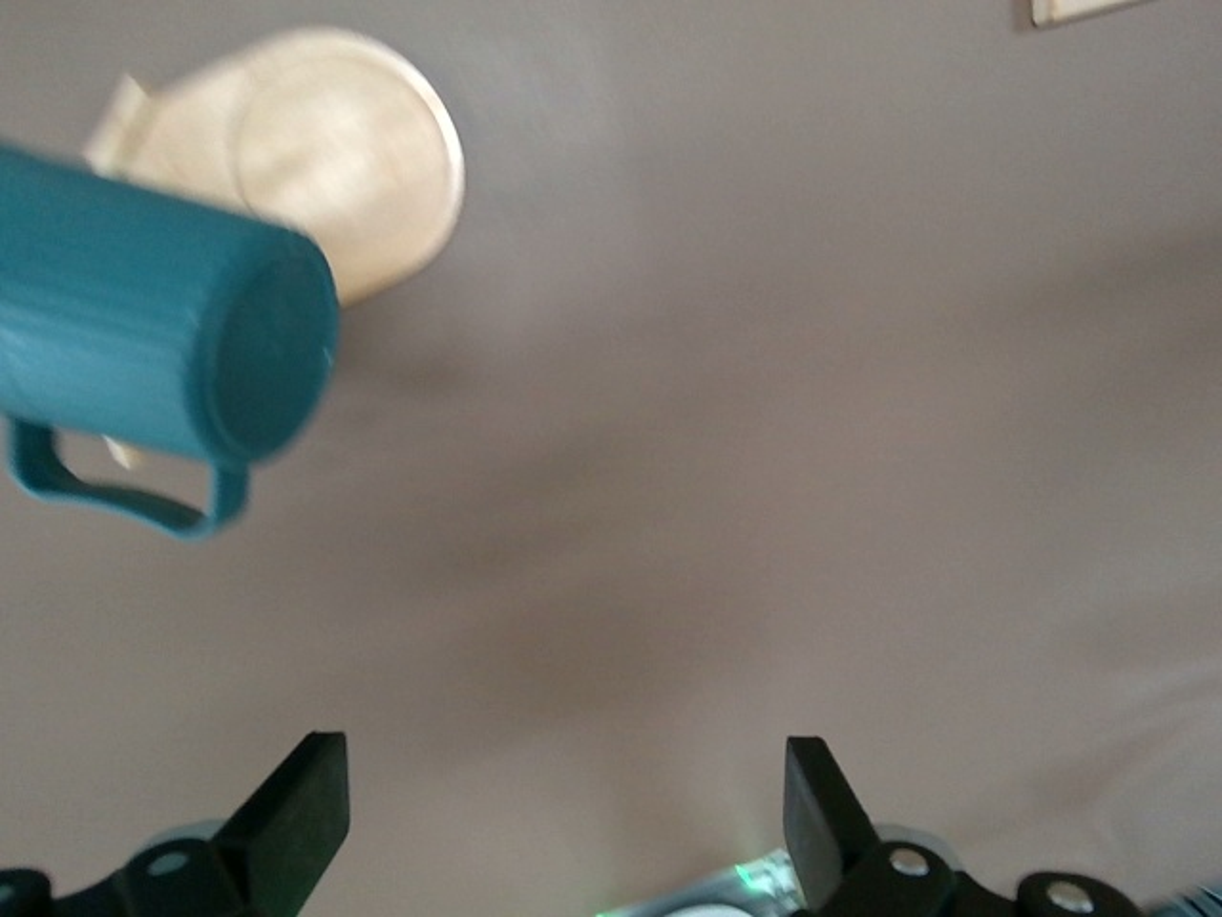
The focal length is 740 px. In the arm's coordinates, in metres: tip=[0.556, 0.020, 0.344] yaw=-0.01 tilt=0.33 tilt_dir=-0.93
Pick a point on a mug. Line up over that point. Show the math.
Mug: pixel (172, 323)
Spot straight below the gripper: (491, 387)
Offset right in the image ≈ -0.092 m
Offset up in the image ≈ 0.086 m
Image right, in the arm's axes = (cos(yaw), sin(yaw)) = (cos(-0.01), sin(-0.01)) = (1.000, -0.010)
Image up, in the arm's axes = (-sin(yaw), cos(yaw)) = (0.010, 1.000)
Move = offset right · image right + offset up · image up = -0.092 · (1.000, -0.010) + 0.086 · (0.010, 1.000) = (-0.091, 0.087) m
Target = tip + move = (0.556, 0.020) + (-0.091, 0.087) = (0.465, 0.107) m
Length of the move = √((-0.091)² + 0.087²) = 0.126 m
Lined up already (within 0.02 m)? 0.126 ≥ 0.02, so no
